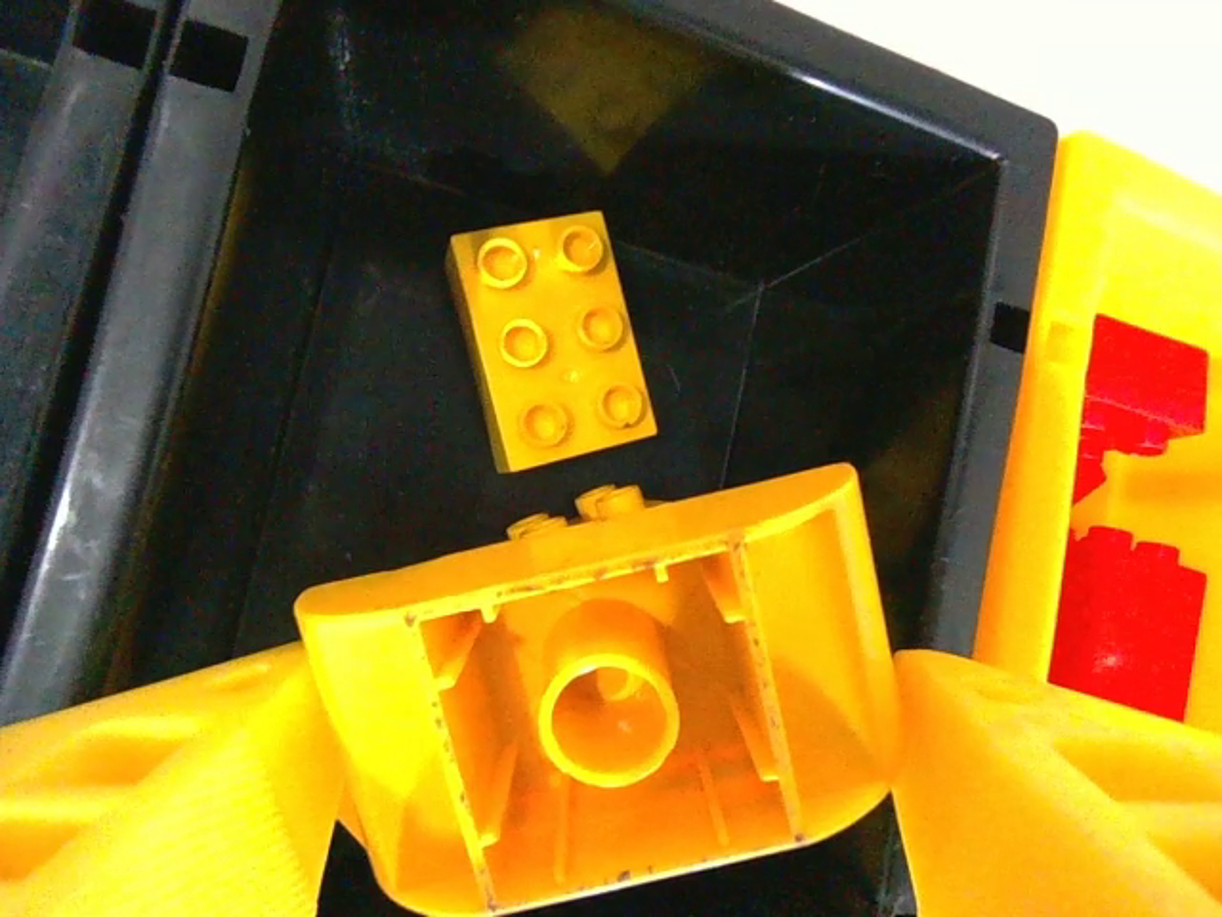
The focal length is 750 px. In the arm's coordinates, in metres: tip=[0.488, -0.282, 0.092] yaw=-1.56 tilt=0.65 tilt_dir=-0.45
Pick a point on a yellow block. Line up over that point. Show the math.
Yellow block: at (634, 692)
Spot straight below the gripper: (615, 688)
Gap right in the image ≈ 0.001 m
Gap up in the image ≈ 0.000 m
Image right, in the arm's axes = (cos(yaw), sin(yaw)) = (cos(-1.56), sin(-1.56)) = (0.011, -1.000)
Image up, in the arm's axes = (-sin(yaw), cos(yaw)) = (1.000, 0.011)
Move = gap right × image right + gap up × image up = 0.001 × (0.011, -1.000) + 0.000 × (1.000, 0.011) = (0.000, -0.001) m
Goal = tip + move = (0.488, -0.282) + (0.000, -0.001) = (0.488, -0.283) m
Distance to move = √(0.000² + (-0.001)²) = 0.001 m
Lined up already (within 0.02 m)? 0.001 < 0.02, so yes
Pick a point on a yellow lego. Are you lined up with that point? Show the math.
Yellow lego: at (537, 285)
Spot straight below the gripper: (615, 688)
Gap right in the image ≈ 0.000 m
Gap up in the image ≈ 0.065 m
Image right, in the arm's axes = (cos(yaw), sin(yaw)) = (cos(-1.56), sin(-1.56)) = (0.011, -1.000)
Image up, in the arm's axes = (-sin(yaw), cos(yaw)) = (1.000, 0.011)
Move = gap right × image right + gap up × image up = 0.000 × (0.011, -1.000) + 0.065 × (1.000, 0.011) = (0.065, 0.001) m
Goal = tip + move = (0.488, -0.282) + (0.065, 0.001) = (0.553, -0.281) m
Distance to move = √(0.065² + 0.001²) = 0.065 m
Lined up (within 0.02 m)? 0.065 ≥ 0.02, so no
